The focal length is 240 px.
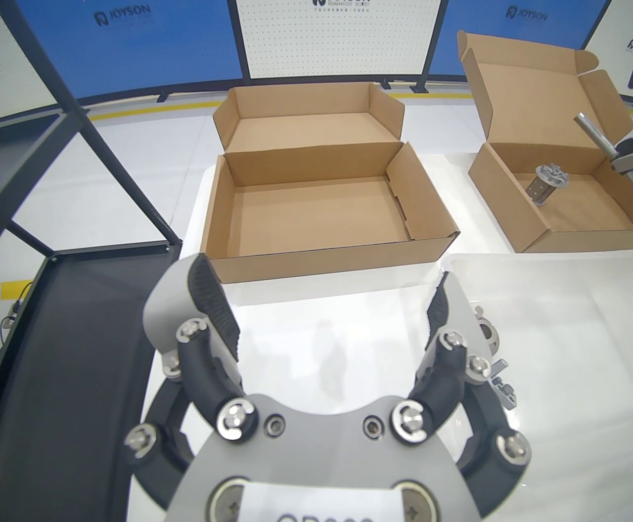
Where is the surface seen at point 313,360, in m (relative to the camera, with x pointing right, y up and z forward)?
(0.007, -0.114, 0.276)

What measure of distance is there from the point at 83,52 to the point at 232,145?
1778mm

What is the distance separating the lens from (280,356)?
278 mm

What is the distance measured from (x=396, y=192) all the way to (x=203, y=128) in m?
1.483

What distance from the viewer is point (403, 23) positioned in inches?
57.07

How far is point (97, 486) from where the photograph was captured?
0.278 metres

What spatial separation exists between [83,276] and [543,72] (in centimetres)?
108.7

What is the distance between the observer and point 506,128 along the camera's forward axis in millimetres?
404

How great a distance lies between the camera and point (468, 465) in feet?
0.203

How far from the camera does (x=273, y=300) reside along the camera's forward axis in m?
0.315

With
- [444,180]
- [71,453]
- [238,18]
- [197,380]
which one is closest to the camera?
[197,380]

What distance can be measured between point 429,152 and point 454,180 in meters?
1.175

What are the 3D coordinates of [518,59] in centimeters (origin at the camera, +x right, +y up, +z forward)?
(44.3, 42.7, 44.0)

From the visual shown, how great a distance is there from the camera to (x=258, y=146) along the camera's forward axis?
0.414 metres

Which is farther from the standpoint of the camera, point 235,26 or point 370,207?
point 235,26

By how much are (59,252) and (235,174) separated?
0.494 m

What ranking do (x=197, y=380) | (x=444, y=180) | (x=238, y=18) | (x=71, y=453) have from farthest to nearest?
(x=238, y=18)
(x=444, y=180)
(x=71, y=453)
(x=197, y=380)

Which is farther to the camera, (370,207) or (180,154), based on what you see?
(180,154)

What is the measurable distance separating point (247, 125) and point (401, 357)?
1.651 feet

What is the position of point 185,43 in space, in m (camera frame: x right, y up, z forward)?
(-0.736, 1.323, 1.330)

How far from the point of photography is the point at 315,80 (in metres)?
1.613

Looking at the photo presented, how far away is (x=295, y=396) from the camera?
0.256 meters

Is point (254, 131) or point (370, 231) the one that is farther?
point (254, 131)
